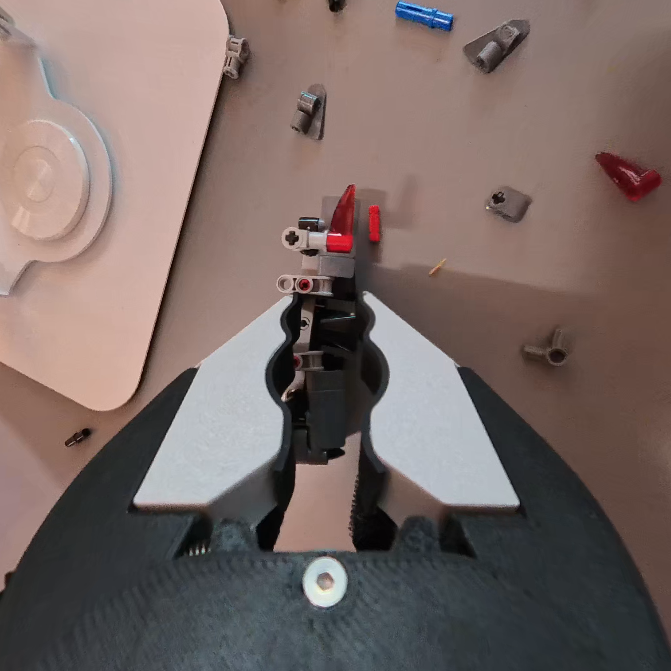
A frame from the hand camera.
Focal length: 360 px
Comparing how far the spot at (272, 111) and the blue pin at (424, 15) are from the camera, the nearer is the blue pin at (424, 15).
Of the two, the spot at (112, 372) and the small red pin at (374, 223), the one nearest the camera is the small red pin at (374, 223).
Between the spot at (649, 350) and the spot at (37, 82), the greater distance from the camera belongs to the spot at (37, 82).
